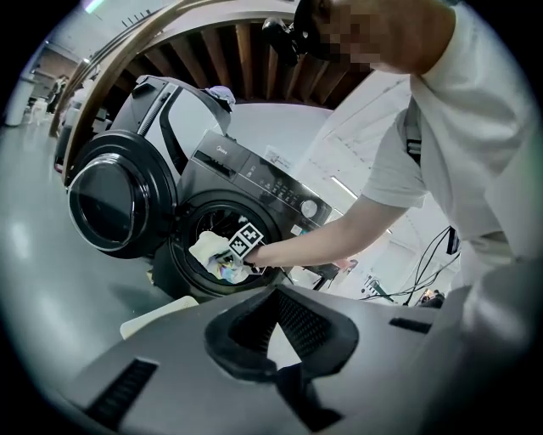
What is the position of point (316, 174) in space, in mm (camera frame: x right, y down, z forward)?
(1580, -1597, 4386)

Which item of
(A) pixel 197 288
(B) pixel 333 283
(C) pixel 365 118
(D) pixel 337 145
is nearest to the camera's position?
(A) pixel 197 288

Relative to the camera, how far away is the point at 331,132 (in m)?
1.927

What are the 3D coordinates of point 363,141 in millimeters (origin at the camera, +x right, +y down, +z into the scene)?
(1679, -1424, 1860)

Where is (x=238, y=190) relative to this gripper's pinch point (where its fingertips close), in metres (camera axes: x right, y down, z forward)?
(-0.128, -0.153, 0.335)

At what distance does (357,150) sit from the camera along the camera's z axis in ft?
7.225

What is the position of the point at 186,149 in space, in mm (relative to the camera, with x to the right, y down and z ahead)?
(-458, -365, 558)

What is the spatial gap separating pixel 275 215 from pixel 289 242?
17.0 centimetres

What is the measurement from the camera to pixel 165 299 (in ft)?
1.676

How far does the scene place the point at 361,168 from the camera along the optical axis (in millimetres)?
2462

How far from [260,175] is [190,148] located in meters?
0.472

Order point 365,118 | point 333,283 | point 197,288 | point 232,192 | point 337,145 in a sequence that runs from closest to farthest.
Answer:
point 232,192, point 197,288, point 365,118, point 337,145, point 333,283

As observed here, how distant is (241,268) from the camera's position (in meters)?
0.420

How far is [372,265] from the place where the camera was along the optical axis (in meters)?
3.764

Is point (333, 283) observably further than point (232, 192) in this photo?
Yes

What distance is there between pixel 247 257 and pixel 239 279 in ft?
0.379

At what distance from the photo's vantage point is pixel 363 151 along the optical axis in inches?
82.36

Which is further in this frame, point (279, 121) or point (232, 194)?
point (279, 121)

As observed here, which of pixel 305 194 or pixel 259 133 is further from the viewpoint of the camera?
pixel 259 133

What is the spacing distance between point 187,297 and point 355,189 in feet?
14.425

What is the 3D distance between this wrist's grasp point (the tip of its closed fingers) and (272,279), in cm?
48.8

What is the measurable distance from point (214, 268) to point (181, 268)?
0.788 ft

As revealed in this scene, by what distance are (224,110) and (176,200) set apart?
0.681 m

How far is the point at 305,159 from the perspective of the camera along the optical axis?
6.908 ft

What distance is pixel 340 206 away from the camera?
515.8 centimetres

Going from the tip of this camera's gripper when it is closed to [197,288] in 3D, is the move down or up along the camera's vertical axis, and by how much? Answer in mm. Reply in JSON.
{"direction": "down", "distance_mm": 285}

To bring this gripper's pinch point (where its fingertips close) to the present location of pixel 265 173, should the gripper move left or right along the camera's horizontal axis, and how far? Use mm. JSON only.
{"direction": "left", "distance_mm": 34}
